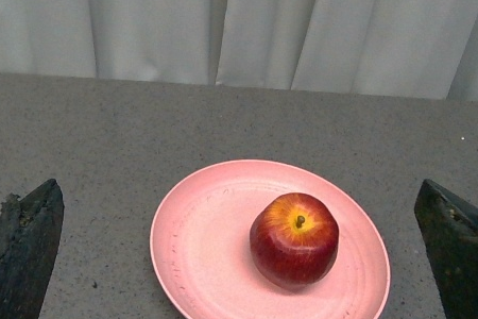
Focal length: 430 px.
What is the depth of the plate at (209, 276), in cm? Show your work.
Actual size ≈ 22.1 cm
Edges: (160, 205), (379, 314)
Size in the image = √((379 − 160)² + (314 − 205)²) = 245 px
Depth = focal length × actual size / size in the image = 430 × 22.1 / 245 = 38.8 cm
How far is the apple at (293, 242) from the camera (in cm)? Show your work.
Actual size ≈ 8.2 cm
Edges: (262, 274), (327, 209)
Size in the image = √((327 − 262)² + (274 − 209)²) = 92 px
Depth = focal length × actual size / size in the image = 430 × 8.2 / 92 = 38.3 cm
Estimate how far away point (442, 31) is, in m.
0.643
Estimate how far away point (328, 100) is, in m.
0.688
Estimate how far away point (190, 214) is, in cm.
45.3
